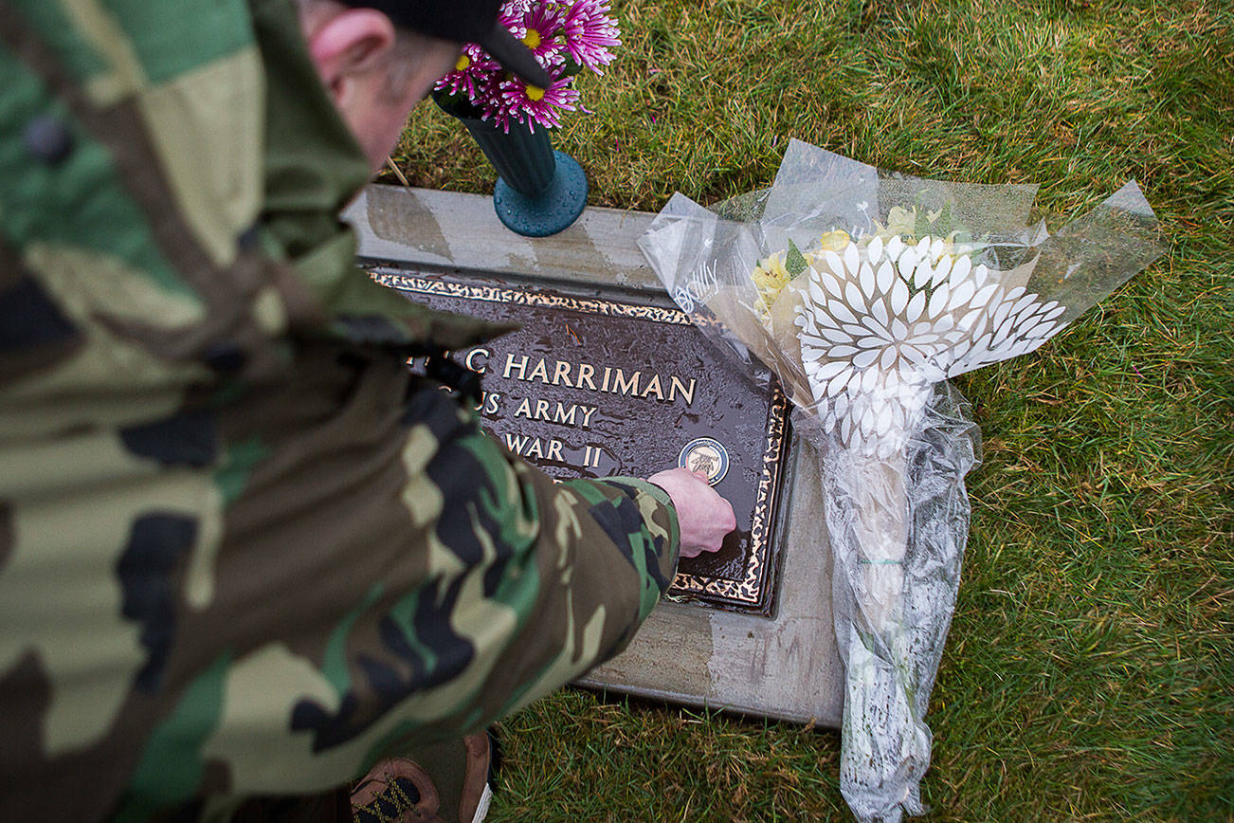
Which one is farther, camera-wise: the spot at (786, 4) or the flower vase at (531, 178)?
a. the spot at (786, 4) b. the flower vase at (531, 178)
a. the spot at (786, 4)
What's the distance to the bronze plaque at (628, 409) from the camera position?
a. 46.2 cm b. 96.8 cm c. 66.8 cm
b. 96.8 cm
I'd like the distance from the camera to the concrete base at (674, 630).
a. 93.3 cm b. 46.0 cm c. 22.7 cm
a. 93.3 cm
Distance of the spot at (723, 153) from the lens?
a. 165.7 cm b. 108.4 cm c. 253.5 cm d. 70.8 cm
b. 108.4 cm
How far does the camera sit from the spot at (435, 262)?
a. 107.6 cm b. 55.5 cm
a. 107.6 cm
